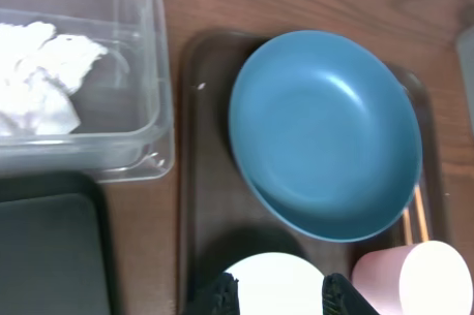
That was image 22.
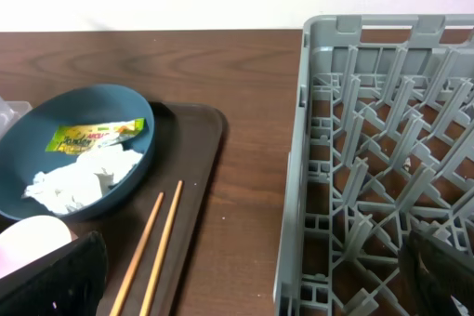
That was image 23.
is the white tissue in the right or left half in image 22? Left
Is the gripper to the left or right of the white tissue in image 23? Right
